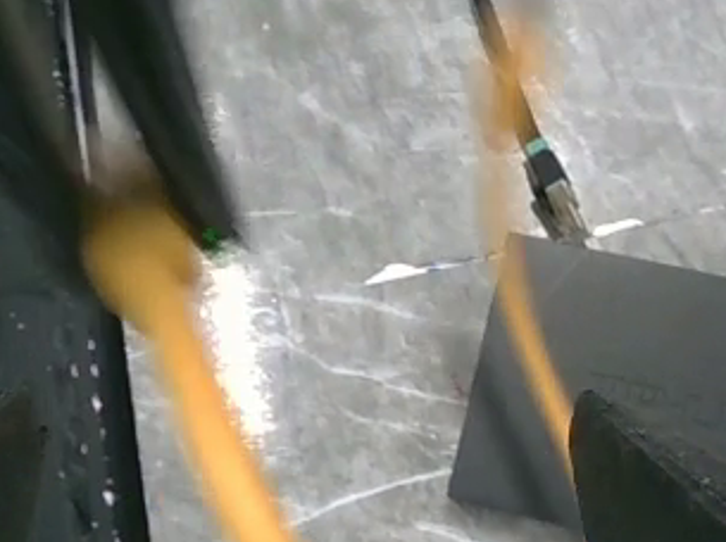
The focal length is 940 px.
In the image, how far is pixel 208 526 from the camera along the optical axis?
0.362m

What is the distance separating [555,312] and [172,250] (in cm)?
25.3

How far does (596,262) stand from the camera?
0.344m

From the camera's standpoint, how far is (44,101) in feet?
0.304

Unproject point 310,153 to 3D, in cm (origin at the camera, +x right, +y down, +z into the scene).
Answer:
(-2.2, -4.9, 39.6)

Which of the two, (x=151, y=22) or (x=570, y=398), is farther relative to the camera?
(x=570, y=398)

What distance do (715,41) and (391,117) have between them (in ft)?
0.443

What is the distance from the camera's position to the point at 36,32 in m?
0.089

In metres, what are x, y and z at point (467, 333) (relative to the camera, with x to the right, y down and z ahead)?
(0.041, 0.025, 0.368)

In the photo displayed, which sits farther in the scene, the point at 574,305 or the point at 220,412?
the point at 574,305

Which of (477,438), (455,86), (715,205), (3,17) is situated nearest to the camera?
(3,17)

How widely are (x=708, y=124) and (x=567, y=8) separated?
2.99 inches

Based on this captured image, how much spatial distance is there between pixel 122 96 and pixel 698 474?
75mm

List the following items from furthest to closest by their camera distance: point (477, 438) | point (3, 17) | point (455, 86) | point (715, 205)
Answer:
point (455, 86)
point (715, 205)
point (477, 438)
point (3, 17)

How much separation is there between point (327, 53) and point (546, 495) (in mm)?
206

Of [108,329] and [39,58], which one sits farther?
[108,329]

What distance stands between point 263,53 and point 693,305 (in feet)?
0.682

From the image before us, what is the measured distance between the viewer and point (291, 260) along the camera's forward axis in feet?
1.262

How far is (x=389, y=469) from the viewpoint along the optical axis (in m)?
0.358

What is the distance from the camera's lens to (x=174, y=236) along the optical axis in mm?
106

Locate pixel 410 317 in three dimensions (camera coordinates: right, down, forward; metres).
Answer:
(0.019, 0.019, 0.372)

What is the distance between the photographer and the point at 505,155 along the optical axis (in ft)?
1.264

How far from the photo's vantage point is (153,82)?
3.71 inches
